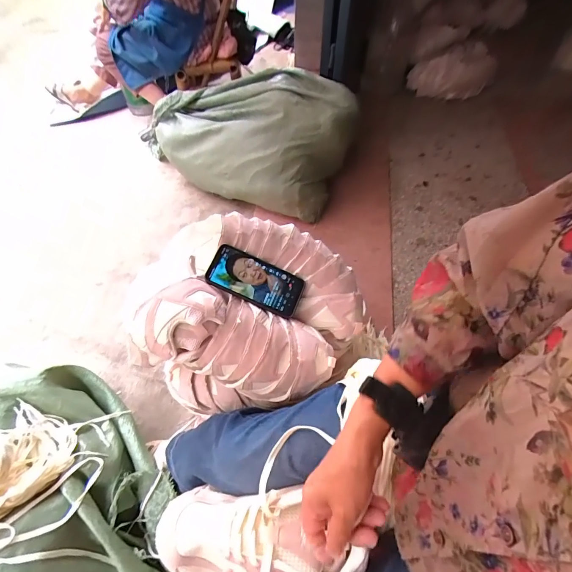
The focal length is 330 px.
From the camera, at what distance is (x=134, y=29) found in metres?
1.300

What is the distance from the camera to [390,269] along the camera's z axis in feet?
3.604

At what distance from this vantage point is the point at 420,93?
1.794 metres

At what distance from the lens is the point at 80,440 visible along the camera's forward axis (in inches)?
26.59

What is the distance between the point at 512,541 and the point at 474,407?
88 mm

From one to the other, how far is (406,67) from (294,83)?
1124mm

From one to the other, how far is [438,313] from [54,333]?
44.56 inches

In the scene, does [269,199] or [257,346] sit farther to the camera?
[269,199]

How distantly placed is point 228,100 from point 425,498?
4.190 ft

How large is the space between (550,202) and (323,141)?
95.7 cm

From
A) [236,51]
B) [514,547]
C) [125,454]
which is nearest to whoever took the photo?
[514,547]

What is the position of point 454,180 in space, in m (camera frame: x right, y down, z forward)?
(0.698, -0.436, 1.376)

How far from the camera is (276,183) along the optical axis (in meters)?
1.116

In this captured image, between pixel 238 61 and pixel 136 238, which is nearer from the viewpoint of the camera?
pixel 136 238

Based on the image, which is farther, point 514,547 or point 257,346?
point 257,346

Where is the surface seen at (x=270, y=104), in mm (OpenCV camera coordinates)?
(-49, -594, 1084)

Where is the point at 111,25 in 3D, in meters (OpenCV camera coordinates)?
(-0.707, -1.055, 1.341)

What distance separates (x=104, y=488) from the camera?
646mm

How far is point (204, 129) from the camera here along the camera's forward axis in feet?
3.844

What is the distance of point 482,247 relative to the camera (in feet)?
0.895

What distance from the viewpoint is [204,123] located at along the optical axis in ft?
3.818

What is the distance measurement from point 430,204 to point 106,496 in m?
1.335

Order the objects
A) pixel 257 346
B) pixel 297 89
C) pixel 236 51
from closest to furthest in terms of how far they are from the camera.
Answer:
pixel 257 346, pixel 297 89, pixel 236 51
